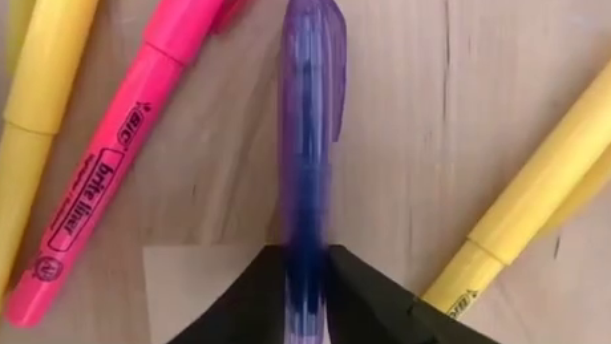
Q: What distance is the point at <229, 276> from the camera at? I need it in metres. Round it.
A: 0.11 metres
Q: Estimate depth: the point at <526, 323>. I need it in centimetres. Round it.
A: 12 centimetres
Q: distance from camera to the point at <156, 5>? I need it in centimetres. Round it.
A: 10 centimetres
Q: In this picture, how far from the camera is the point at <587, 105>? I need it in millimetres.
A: 105 millimetres
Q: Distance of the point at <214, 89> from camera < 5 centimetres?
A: nope
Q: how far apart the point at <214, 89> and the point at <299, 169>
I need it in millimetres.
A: 27 millimetres
